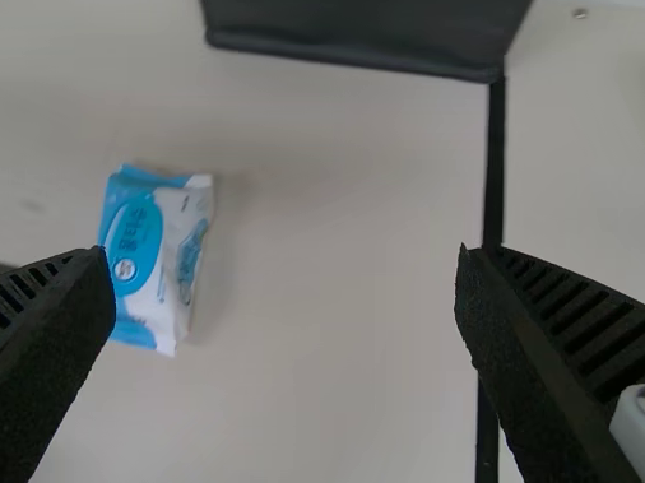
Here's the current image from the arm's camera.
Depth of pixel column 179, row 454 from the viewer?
38.2 cm
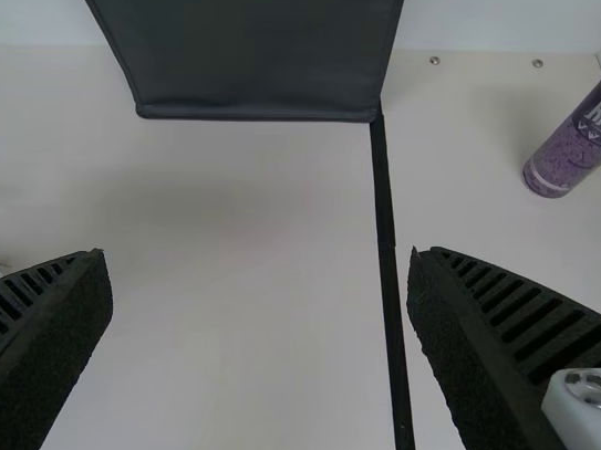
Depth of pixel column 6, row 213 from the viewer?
47.6 cm
